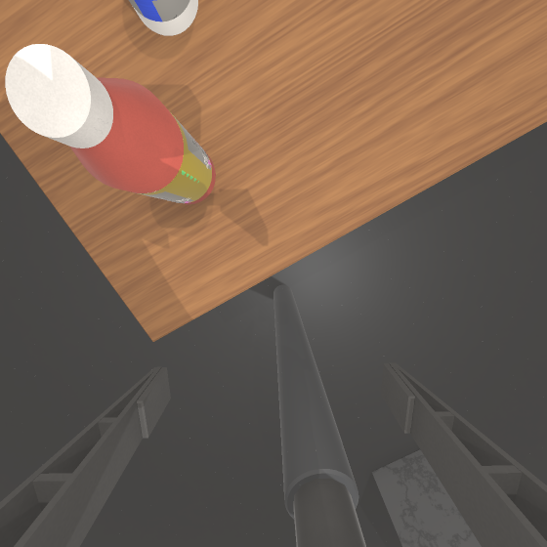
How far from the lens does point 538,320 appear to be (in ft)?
3.933

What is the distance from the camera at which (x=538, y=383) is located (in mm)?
1270

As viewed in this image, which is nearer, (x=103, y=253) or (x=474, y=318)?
(x=103, y=253)

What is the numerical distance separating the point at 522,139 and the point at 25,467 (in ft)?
9.584

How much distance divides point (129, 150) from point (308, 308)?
3.611ft

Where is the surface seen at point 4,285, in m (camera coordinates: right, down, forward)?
(-1.244, 0.056, 1.122)

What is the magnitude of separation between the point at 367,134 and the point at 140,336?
4.211 feet

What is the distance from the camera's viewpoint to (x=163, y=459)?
4.359 feet

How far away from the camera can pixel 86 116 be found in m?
0.089

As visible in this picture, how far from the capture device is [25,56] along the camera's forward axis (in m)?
0.085

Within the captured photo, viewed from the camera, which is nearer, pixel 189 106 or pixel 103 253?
pixel 189 106

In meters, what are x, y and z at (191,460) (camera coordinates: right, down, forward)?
(-0.448, 1.027, 1.333)

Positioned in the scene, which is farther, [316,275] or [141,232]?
[316,275]

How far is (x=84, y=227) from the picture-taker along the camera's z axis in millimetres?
241

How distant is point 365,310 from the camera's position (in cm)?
117.3

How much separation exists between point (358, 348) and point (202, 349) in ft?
2.552

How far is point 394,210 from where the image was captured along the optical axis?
1.081 m
